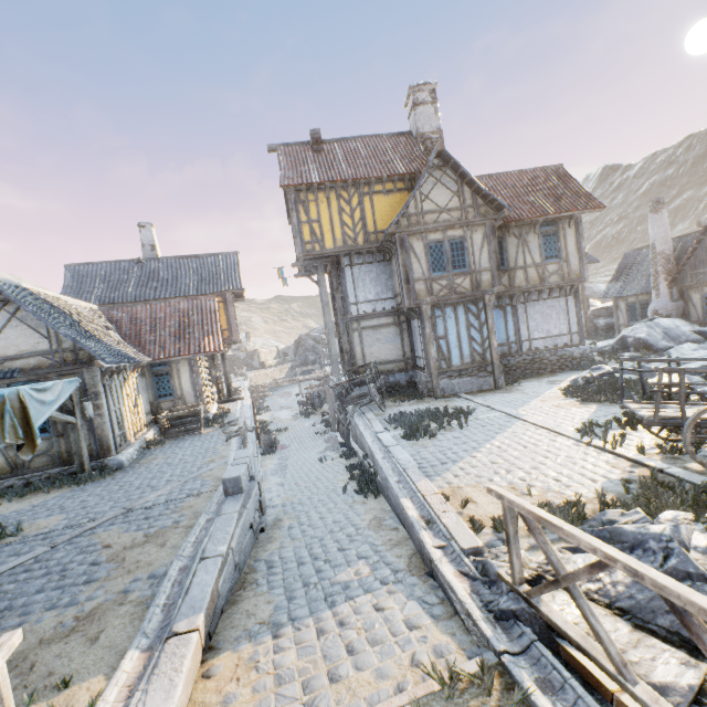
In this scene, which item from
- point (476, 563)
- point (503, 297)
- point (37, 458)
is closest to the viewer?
point (476, 563)

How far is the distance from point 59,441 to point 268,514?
7449mm

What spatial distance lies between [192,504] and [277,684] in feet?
17.1

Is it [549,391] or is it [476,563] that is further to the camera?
[549,391]

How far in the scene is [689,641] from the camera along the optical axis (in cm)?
319

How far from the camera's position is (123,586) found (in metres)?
5.26

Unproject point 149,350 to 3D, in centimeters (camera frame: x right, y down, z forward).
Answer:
(-946, -13, 1641)

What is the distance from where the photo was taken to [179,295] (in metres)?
21.2

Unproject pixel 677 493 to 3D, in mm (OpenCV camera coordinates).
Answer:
(4736, 2041, 5164)

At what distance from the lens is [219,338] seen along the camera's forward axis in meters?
17.3

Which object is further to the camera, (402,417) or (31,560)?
(402,417)

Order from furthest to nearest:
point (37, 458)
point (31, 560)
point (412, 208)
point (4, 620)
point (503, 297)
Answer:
1. point (503, 297)
2. point (412, 208)
3. point (37, 458)
4. point (31, 560)
5. point (4, 620)

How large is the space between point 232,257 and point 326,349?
116 ft

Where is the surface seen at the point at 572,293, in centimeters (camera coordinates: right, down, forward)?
(1030, -283, 1661)

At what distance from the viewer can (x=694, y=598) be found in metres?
2.06

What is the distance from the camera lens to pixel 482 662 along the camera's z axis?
3002 millimetres

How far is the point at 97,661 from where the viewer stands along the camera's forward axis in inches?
156

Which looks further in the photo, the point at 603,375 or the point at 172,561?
the point at 603,375

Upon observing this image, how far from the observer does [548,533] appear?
497 centimetres

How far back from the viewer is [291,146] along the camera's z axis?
1750cm

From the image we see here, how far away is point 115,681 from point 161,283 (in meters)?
22.1

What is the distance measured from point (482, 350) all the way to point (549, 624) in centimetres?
1267

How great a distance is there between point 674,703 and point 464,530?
8.16 feet
